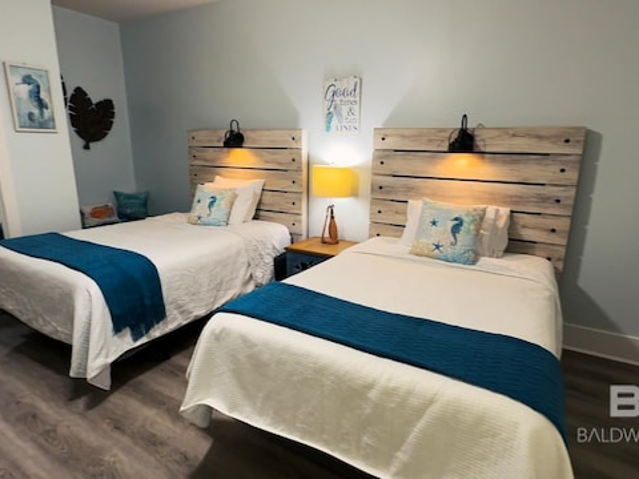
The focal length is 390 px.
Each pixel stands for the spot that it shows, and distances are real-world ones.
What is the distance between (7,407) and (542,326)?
2.61 m

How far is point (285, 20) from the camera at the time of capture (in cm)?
325

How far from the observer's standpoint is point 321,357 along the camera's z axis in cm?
138

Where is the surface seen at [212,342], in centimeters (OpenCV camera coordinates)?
(-44, 43, 162)

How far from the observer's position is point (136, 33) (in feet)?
13.4

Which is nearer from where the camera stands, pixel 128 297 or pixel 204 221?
pixel 128 297

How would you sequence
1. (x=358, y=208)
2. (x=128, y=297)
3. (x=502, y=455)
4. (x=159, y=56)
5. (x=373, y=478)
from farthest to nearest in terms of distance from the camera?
1. (x=159, y=56)
2. (x=358, y=208)
3. (x=128, y=297)
4. (x=373, y=478)
5. (x=502, y=455)

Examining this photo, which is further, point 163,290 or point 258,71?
point 258,71

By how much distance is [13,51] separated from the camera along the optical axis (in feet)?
9.69

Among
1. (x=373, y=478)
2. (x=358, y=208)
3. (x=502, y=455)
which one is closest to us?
(x=502, y=455)

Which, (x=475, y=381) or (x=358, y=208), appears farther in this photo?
(x=358, y=208)

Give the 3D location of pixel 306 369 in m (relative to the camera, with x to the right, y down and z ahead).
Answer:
(-0.04, 0.47, 1.40)

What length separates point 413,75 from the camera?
2795 millimetres

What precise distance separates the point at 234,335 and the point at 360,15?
2.54 m

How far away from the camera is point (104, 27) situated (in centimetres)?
403

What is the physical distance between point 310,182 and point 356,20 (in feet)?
4.31

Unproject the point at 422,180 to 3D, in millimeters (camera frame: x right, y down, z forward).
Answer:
(752, -430, 2827)

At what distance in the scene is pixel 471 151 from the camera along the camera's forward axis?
2.60 meters

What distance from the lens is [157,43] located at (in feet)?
13.0

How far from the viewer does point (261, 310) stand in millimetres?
1630

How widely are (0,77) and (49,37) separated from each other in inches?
20.3

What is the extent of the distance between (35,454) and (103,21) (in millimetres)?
4008

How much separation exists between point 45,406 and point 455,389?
6.83 feet
